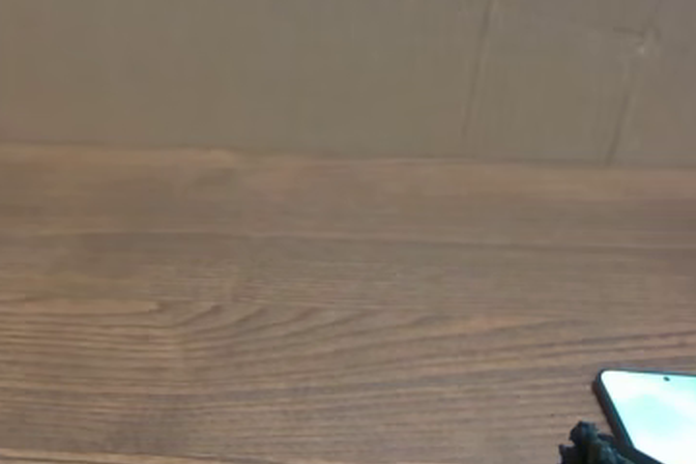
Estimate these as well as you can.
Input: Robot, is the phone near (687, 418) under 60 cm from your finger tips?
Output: yes
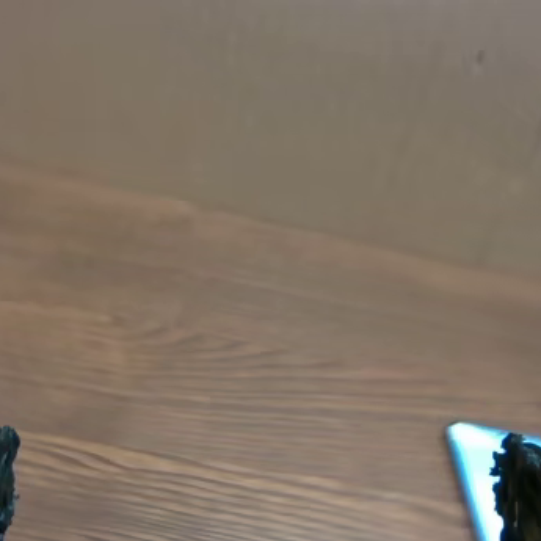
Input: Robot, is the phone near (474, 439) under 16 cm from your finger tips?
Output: no
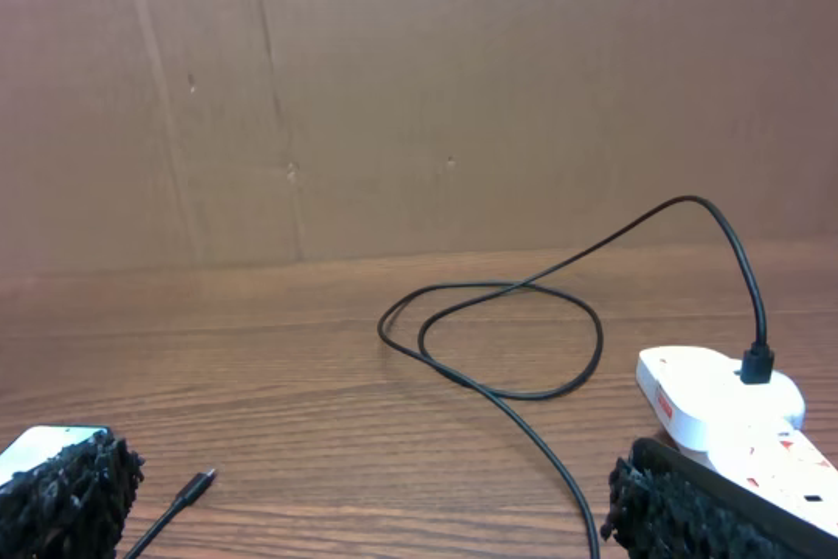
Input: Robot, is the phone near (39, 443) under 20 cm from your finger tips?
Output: no
